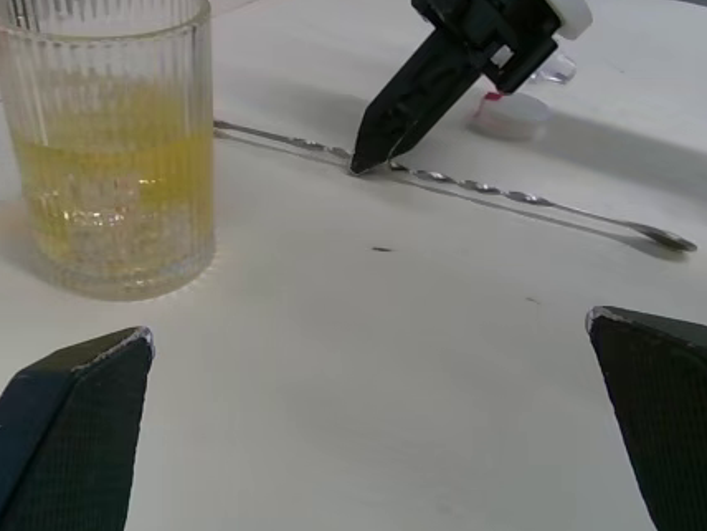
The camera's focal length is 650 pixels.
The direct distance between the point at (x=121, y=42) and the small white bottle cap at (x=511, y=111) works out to 239 mm.
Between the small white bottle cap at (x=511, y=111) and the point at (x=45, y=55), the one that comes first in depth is the point at (x=45, y=55).
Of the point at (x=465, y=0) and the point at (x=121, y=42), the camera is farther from the point at (x=465, y=0).
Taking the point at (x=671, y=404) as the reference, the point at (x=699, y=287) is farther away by 185 mm.
